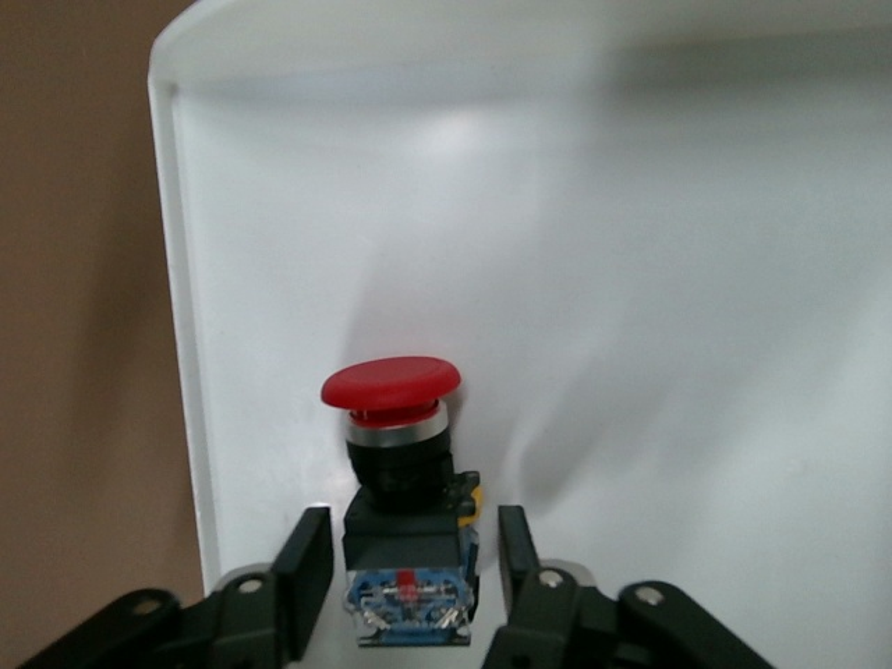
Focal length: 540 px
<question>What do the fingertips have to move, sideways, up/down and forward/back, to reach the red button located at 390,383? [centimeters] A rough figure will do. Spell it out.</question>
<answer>one centimetre to the left, five centimetres up, one centimetre back</answer>
